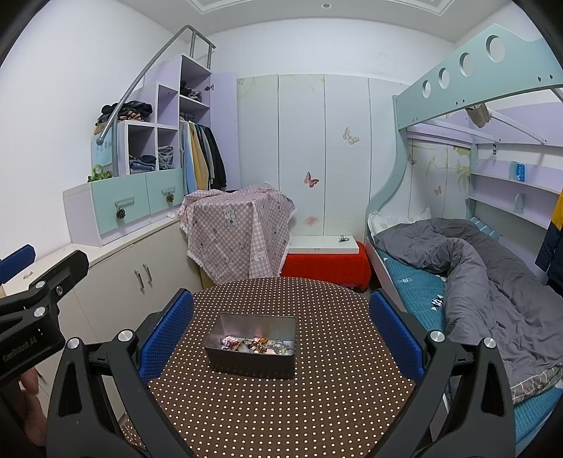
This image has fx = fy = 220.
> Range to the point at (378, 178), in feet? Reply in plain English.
Depth: 6 ft.
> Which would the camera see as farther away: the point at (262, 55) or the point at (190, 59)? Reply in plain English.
I'd go with the point at (262, 55).
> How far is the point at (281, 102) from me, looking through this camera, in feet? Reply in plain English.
5 ft or so.
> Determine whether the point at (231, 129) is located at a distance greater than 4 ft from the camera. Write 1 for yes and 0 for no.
1
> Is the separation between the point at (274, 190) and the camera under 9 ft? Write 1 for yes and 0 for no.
1
